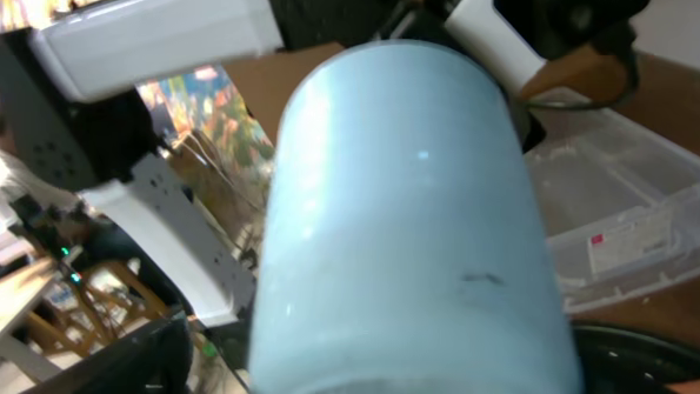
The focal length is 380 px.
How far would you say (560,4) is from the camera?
0.517ft

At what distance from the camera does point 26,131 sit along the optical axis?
11.30 inches

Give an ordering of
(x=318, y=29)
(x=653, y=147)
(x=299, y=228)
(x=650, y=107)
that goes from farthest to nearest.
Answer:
(x=650, y=107)
(x=653, y=147)
(x=318, y=29)
(x=299, y=228)

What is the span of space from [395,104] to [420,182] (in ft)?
0.08

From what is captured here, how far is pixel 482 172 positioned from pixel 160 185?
351 mm

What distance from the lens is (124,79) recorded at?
0.902 ft

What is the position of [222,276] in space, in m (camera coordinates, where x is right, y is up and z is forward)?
(-0.136, -0.085, 0.409)

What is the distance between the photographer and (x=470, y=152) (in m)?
0.08

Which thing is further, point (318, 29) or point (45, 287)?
point (45, 287)

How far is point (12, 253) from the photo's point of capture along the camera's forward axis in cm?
206.5

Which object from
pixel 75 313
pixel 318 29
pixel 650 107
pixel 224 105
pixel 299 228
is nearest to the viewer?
pixel 299 228

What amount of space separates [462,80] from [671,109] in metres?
0.73

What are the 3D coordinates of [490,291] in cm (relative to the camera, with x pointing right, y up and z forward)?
(2.2, -1.5, 6.1)

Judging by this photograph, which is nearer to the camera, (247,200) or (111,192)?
(111,192)

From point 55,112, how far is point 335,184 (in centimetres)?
29.8

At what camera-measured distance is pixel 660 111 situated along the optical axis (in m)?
0.63

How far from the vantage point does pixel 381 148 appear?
79mm

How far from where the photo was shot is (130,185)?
13.03 inches

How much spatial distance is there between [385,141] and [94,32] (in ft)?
0.90

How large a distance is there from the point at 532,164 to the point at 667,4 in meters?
0.38

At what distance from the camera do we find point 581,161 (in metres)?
0.61

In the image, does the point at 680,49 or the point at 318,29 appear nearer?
the point at 318,29

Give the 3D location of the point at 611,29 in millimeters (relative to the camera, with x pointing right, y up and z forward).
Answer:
(111, 71, 159)
